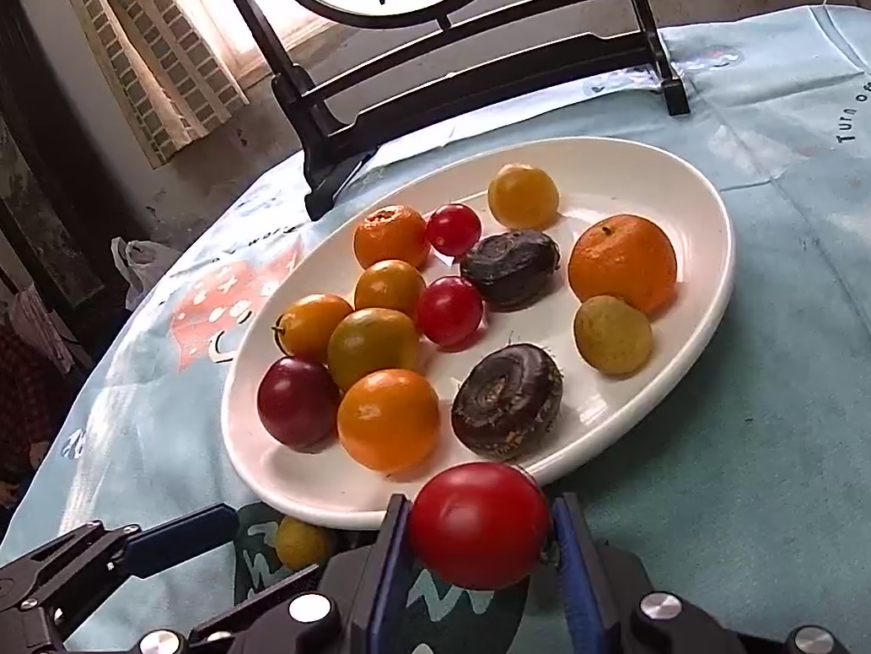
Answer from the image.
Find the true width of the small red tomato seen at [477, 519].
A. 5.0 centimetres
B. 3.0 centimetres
B.

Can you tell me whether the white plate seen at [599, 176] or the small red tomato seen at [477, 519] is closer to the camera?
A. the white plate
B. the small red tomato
B.

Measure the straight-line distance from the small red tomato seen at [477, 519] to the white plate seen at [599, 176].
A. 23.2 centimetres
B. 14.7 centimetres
A.

